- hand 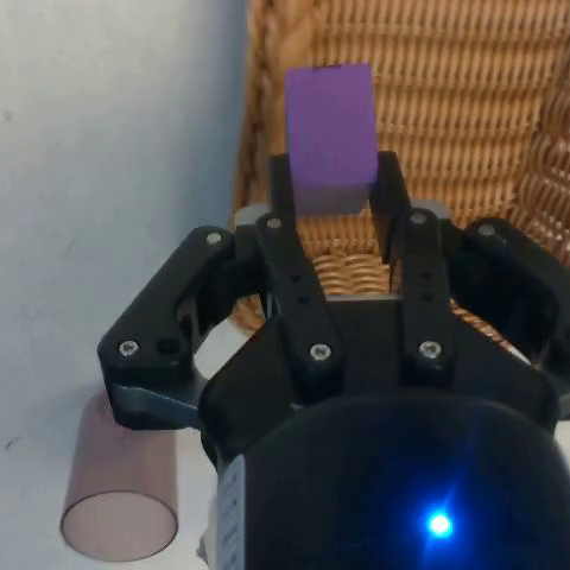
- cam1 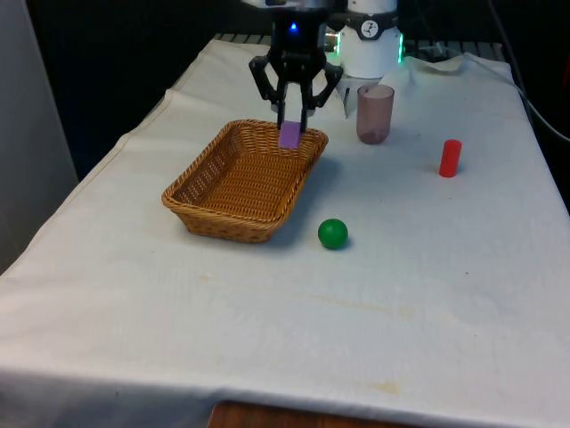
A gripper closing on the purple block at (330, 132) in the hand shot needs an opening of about 26 mm.
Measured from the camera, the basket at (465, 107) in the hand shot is 378 mm away.
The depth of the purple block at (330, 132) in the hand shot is 212 mm.
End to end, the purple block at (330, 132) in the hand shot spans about 44 mm.
